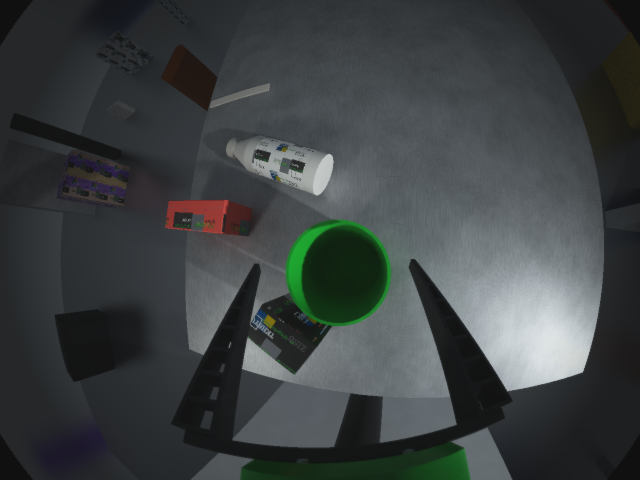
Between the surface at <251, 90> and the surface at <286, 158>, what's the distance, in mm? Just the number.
199

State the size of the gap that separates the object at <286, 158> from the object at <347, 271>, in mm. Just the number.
53

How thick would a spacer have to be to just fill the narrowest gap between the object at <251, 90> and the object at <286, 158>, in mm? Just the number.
104

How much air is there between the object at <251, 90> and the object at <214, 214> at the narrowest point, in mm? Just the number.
195

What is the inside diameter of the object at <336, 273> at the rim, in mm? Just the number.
80

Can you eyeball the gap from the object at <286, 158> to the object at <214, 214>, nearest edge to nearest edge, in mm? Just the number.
45

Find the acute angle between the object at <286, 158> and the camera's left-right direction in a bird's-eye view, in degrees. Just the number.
24

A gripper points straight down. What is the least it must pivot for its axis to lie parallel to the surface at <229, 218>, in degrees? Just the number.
0

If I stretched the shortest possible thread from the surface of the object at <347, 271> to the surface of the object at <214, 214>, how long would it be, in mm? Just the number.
106

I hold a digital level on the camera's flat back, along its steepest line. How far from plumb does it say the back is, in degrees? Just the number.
75

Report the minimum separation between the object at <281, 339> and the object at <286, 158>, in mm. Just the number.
109

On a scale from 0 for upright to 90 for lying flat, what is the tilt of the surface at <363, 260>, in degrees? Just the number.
90

